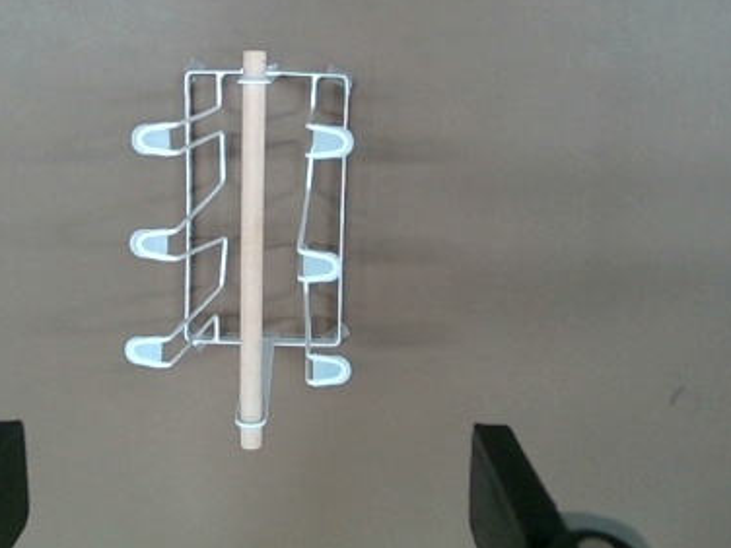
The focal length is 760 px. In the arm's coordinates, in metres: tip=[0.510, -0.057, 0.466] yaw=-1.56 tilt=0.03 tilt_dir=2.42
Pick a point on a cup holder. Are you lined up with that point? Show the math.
Cup holder: at (249, 236)
Spot straight below the gripper: (295, 198)
Error right in the image: about -0.024 m
Error up in the image: about 0.000 m
Image right, in the arm's axes = (cos(yaw), sin(yaw)) = (cos(-1.56), sin(-1.56)) = (0.011, -1.000)
Image up, in the arm's axes = (-sin(yaw), cos(yaw)) = (1.000, 0.011)
Move = error right * image right + error up * image up = -0.024 * (0.011, -1.000) + 0.000 * (1.000, 0.011) = (0.000, 0.024) m
Goal = tip + move = (0.510, -0.057) + (0.000, 0.024) = (0.510, -0.033) m
Distance to move = sqrt(0.000^2 + 0.024^2) = 0.024 m
Lined up (within 0.02 m)? 0.024 >= 0.02, so no
